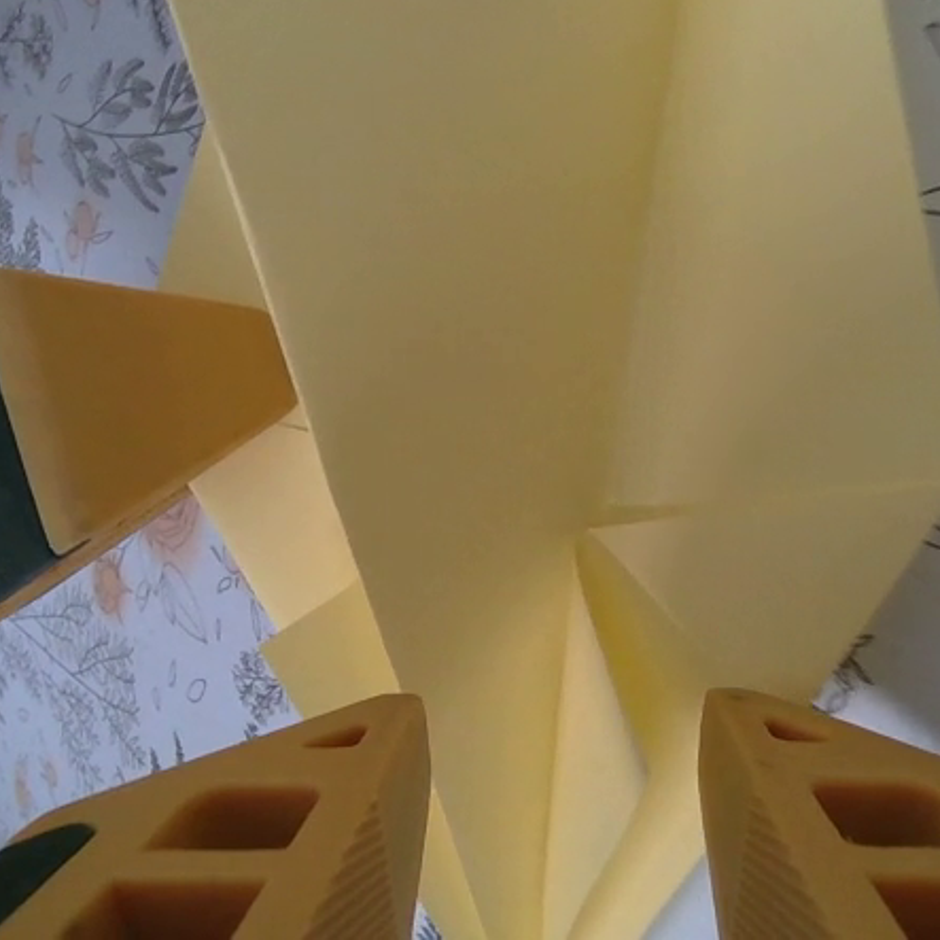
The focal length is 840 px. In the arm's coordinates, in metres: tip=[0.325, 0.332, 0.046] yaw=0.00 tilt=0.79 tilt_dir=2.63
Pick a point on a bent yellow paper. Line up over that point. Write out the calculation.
Bent yellow paper: pixel (565, 187)
Going straight down, the gripper lands at: (671, 678)
Offset right in the image ≈ -0.010 m
Offset up in the image ≈ 0.062 m
Image right, in the arm's axes = (cos(yaw), sin(yaw)) = (cos(0.00), sin(0.00)) = (1.000, 0.000)
Image up, in the arm's axes = (-sin(yaw), cos(yaw)) = (0.000, 1.000)
Move = offset right · image right + offset up · image up = -0.010 · (1.000, 0.000) + 0.062 · (0.000, 1.000) = (-0.010, 0.062) m
New position = tip + move = (0.325, 0.332) + (-0.010, 0.062) = (0.315, 0.394) m
Length of the move = √((-0.010)² + 0.062²) = 0.063 m
Lined up before moving (within 0.02 m)? 0.063 ≥ 0.02, so no
